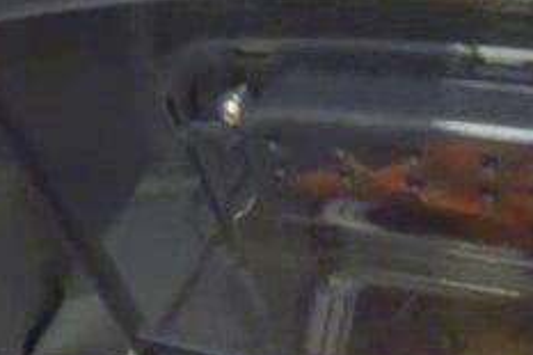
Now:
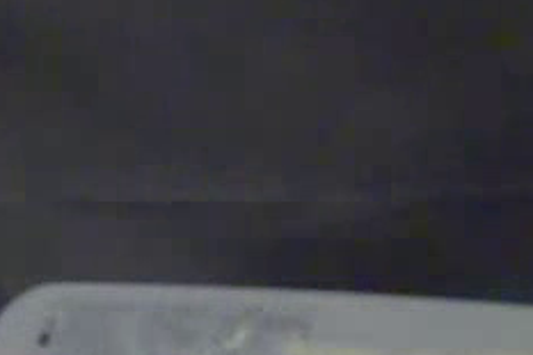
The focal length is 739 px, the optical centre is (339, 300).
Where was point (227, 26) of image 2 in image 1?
out of view
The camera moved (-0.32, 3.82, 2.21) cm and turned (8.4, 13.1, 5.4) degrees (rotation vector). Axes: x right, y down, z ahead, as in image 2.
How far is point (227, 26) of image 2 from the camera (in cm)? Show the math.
Match in image 1: out of view, so can't triangulate
Depth ≈ 47.4 cm
